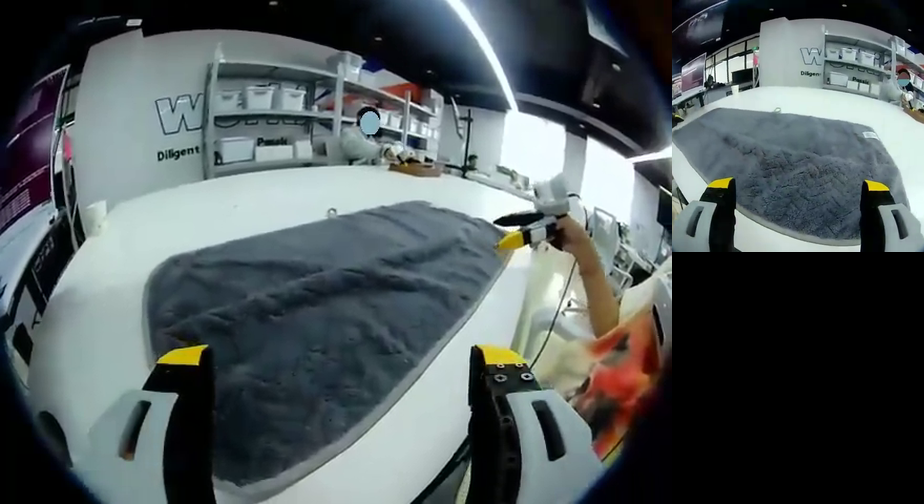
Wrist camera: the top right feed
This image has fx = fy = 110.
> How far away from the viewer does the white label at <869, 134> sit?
approximately 27.3cm
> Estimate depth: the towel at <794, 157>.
approximately 19.4cm
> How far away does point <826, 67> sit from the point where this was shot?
approximately 238.9cm
